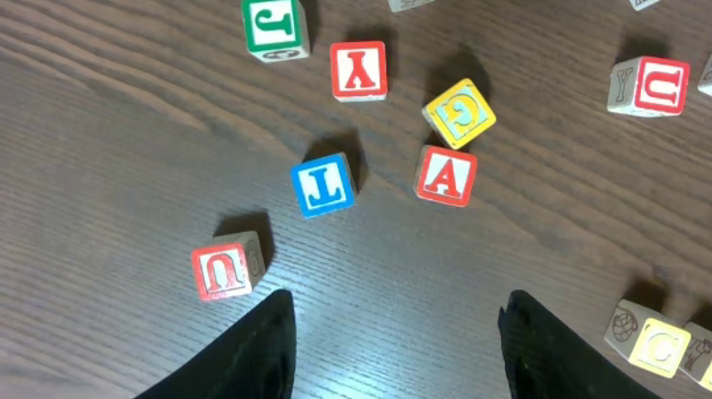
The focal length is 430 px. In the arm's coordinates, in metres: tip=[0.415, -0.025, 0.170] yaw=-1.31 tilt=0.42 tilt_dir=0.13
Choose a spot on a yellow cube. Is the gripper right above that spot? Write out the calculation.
Yellow cube: pixel (459, 115)
Going straight down, the gripper lands at: (377, 206)
Error right in the image ≈ 0.045 m
Error up in the image ≈ 0.056 m
Image right, in the arm's axes = (cos(yaw), sin(yaw)) = (cos(-1.31), sin(-1.31)) = (0.258, -0.966)
Image up, in the arm's axes = (-sin(yaw), cos(yaw)) = (0.966, 0.258)
Move = error right × image right + error up × image up = 0.045 × (0.258, -0.966) + 0.056 × (0.966, 0.258) = (0.066, -0.029) m
New position = tip + move = (0.415, -0.025) + (0.066, -0.029) = (0.481, -0.054) m
Distance to move = √(0.066² + (-0.029)²) = 0.072 m
Lined up (within 0.02 m)? 0.072 ≥ 0.02, so no
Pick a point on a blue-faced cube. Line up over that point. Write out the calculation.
Blue-faced cube: pixel (323, 185)
Going straight down, the gripper lands at: (377, 206)
Error right in the image ≈ -0.031 m
Error up in the image ≈ 0.016 m
Image right, in the arm's axes = (cos(yaw), sin(yaw)) = (cos(-1.31), sin(-1.31)) = (0.258, -0.966)
Image up, in the arm's axes = (-sin(yaw), cos(yaw)) = (0.966, 0.258)
Move = error right × image right + error up × image up = -0.031 × (0.258, -0.966) + 0.016 × (0.966, 0.258) = (0.007, 0.034) m
New position = tip + move = (0.415, -0.025) + (0.007, 0.034) = (0.422, 0.009) m
Distance to move = √(0.007² + 0.034²) = 0.035 m
Lined up to begin with (within 0.02 m)? 0.035 ≥ 0.02, so no
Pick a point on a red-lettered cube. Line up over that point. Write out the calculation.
Red-lettered cube: pixel (359, 59)
Going straight down, the gripper lands at: (377, 206)
Error right in the image ≈ -0.011 m
Error up in the image ≈ 0.086 m
Image right, in the arm's axes = (cos(yaw), sin(yaw)) = (cos(-1.31), sin(-1.31)) = (0.258, -0.966)
Image up, in the arm's axes = (-sin(yaw), cos(yaw)) = (0.966, 0.258)
Move = error right × image right + error up × image up = -0.011 × (0.258, -0.966) + 0.086 × (0.966, 0.258) = (0.080, 0.033) m
New position = tip + move = (0.415, -0.025) + (0.080, 0.033) = (0.495, 0.008) m
Distance to move = √(0.080² + 0.033²) = 0.087 m
Lined up to begin with (within 0.02 m)? 0.087 ≥ 0.02, so no
